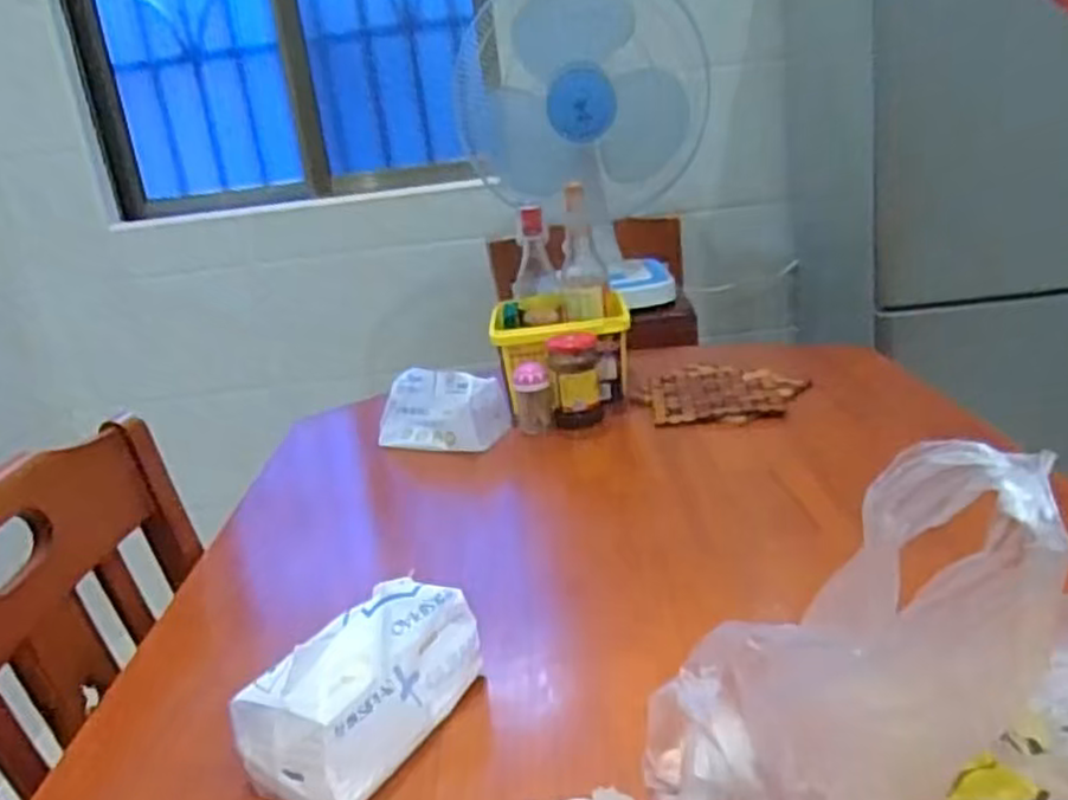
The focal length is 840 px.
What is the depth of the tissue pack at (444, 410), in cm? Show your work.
Edge pixels: (383, 408), (511, 418)
True size ≈ 16.4 cm
Size in pixels = √((511 - 383)² + (418 - 408)²) = 128 px
Distance from the camera = focal length × true size / size in pixels = 840 × 16.4 / 128 = 107.6 cm
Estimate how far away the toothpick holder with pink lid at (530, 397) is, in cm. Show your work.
Edge pixels: (530, 360), (536, 434)
True size ≈ 9.7 cm
Size in pixels = √((536 - 530)² + (434 - 360)²) = 74 px
Distance from the camera = focal length × true size / size in pixels = 840 × 9.7 / 74 = 110.1 cm
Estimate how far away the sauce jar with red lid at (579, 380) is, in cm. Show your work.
Edge pixels: (570, 333), (580, 428)
True size ≈ 12.4 cm
Size in pixels = √((580 - 570)² + (428 - 333)²) = 96 px
Distance from the camera = focal length × true size / size in pixels = 840 × 12.4 / 96 = 108.5 cm
